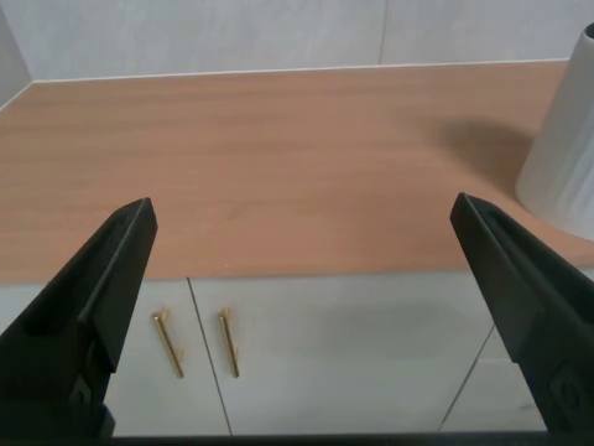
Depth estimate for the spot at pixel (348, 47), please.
It's roughly 82.9 cm from the lens.
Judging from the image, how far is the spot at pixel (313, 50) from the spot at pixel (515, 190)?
The distance is about 51.6 cm.
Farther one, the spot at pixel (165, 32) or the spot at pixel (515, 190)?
The spot at pixel (165, 32) lies farther out.
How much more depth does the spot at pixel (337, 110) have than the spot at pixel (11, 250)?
Roughly 25.8 cm.
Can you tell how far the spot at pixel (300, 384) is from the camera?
It's about 61.4 cm away.
